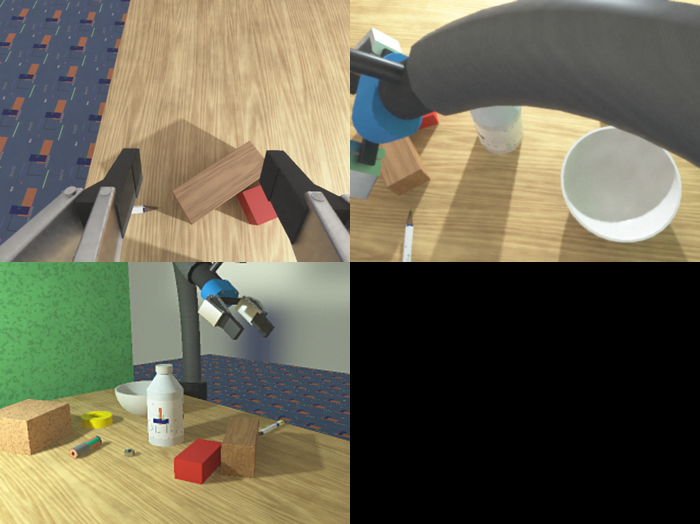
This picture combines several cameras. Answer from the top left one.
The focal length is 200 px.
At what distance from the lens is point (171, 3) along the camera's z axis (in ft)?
1.558

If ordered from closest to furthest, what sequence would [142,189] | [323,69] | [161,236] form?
[161,236] → [142,189] → [323,69]

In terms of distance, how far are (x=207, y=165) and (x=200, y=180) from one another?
6.3cm

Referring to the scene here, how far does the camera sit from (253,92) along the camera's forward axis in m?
0.376

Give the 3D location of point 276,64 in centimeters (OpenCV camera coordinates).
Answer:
(20.7, -13.6, 40.2)

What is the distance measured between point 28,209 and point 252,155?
1191 mm

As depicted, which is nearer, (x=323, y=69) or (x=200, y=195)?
(x=200, y=195)

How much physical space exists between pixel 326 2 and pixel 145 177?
0.588 meters

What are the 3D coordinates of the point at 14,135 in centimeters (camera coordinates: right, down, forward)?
(-95.0, 2.8, 116.9)

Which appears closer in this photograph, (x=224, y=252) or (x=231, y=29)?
(x=224, y=252)

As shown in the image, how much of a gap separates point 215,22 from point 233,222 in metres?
0.416

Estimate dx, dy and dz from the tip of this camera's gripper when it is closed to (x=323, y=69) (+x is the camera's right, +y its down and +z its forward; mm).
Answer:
(284, -145, 278)

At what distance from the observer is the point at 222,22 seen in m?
0.450

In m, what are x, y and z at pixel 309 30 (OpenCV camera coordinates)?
(0.300, -0.225, 0.439)

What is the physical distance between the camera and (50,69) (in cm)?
135.8

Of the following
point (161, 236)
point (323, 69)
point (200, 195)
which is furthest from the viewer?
point (323, 69)

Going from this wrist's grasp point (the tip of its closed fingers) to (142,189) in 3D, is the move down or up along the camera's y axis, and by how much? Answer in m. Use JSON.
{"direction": "down", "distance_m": 0.071}

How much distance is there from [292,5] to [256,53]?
0.184 meters

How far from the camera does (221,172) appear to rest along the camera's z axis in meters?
0.268

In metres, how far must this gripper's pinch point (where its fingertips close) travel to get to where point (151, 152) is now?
0.219

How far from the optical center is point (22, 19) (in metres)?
1.550

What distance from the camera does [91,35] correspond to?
4.856ft

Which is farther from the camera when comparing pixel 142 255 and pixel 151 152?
pixel 151 152

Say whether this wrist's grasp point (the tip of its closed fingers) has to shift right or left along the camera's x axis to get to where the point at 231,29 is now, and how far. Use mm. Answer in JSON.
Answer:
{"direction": "right", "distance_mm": 111}

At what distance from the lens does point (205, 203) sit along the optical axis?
25.3cm

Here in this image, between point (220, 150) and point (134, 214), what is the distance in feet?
0.557

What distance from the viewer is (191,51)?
1.365ft
